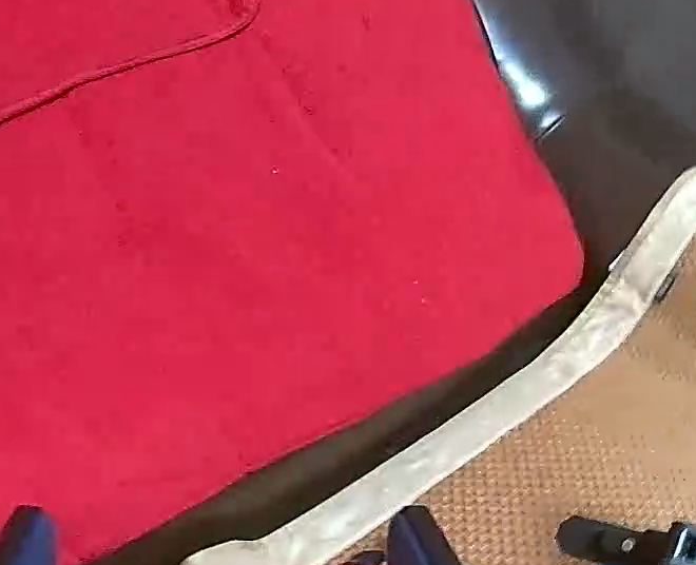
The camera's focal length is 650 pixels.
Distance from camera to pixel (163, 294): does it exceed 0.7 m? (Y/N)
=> N.
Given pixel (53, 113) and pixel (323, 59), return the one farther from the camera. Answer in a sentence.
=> It would be pixel (323, 59).
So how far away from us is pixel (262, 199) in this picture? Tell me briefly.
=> Roughly 0.504 m.
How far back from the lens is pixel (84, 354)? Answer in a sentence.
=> Its depth is about 0.424 m.
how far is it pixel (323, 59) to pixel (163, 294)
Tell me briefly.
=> approx 0.251 m
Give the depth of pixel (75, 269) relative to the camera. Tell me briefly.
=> About 0.427 m from the camera.
